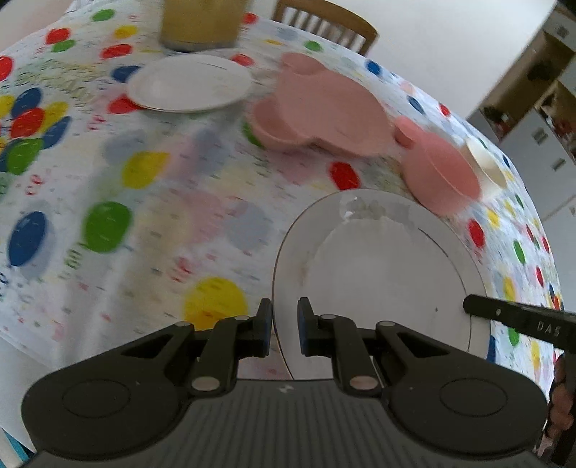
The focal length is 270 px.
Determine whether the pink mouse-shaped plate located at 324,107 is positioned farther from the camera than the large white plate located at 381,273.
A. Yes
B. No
A. Yes

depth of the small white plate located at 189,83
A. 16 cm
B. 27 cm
B. 27 cm

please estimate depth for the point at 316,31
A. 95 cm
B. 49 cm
A. 95 cm

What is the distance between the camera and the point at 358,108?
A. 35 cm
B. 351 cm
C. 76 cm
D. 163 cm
A. 35 cm

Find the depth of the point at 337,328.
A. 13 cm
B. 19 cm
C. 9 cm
C. 9 cm

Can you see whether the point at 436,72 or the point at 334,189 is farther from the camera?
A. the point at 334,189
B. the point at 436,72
B. the point at 436,72

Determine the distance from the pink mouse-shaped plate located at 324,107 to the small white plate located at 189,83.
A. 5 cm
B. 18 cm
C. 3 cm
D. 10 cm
B. 18 cm

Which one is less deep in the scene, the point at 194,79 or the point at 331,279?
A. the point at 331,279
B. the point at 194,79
A. the point at 331,279

